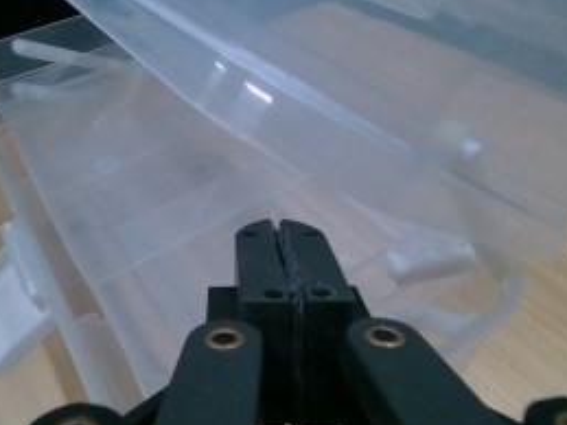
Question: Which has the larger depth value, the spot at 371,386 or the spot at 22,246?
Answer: The spot at 22,246

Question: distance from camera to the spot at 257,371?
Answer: 2.5 inches

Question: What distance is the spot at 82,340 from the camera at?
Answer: 7.8 inches

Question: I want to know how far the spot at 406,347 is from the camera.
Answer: 2.8 inches

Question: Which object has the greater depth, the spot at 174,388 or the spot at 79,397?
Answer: The spot at 79,397

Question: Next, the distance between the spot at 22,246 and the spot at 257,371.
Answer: 8.5 inches

